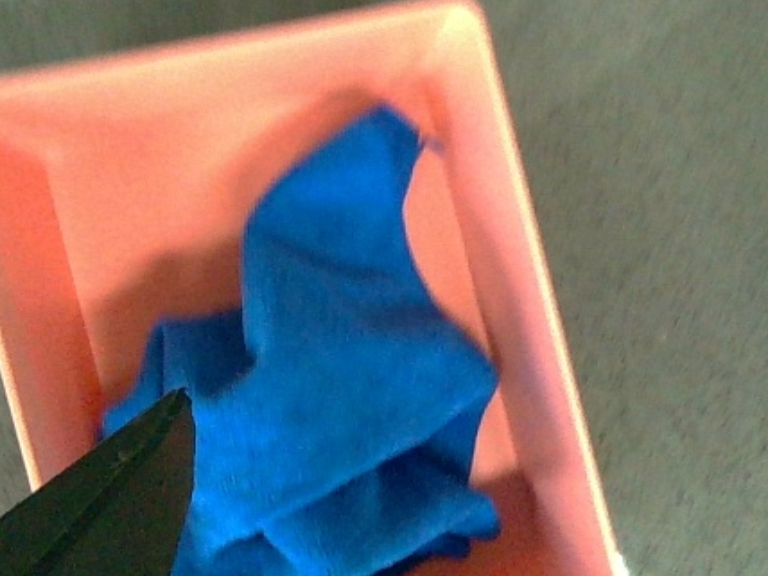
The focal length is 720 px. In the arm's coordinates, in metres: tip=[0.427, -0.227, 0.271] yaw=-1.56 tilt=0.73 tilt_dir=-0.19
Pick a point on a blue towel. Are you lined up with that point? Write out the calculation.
Blue towel: pixel (329, 410)
Going straight down, the gripper lands at: (350, 398)
Error right in the picture: about -0.009 m
Error up in the picture: about -0.005 m
Picture right, in the arm's axes = (cos(yaw), sin(yaw)) = (cos(-1.56), sin(-1.56)) = (0.011, -1.000)
Picture up, in the arm's axes = (-sin(yaw), cos(yaw)) = (1.000, 0.011)
Move = error right * picture right + error up * picture up = -0.009 * (0.011, -1.000) + (-0.005) * (1.000, 0.011) = (-0.005, 0.009) m
New position = tip + move = (0.427, -0.227) + (-0.005, 0.009) = (0.422, -0.218) m
Length of the move = sqrt((-0.005)^2 + 0.009^2) = 0.010 m
Lined up (within 0.02 m)? 0.010 < 0.02, so yes
